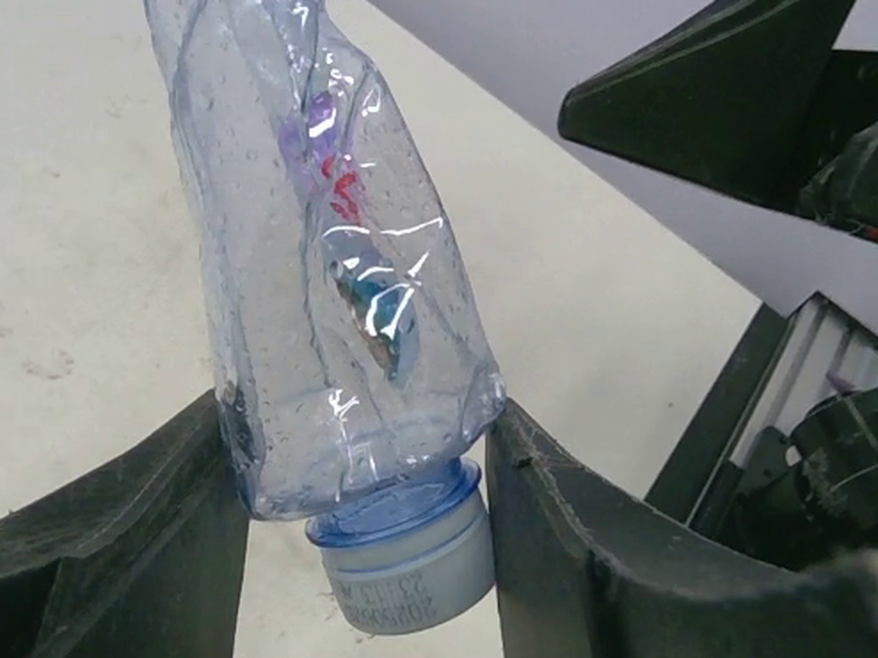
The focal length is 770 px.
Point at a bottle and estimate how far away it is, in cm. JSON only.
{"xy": [358, 383], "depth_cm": 11.3}
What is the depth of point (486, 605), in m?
0.42
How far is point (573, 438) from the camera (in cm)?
51.6
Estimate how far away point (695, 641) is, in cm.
4.6
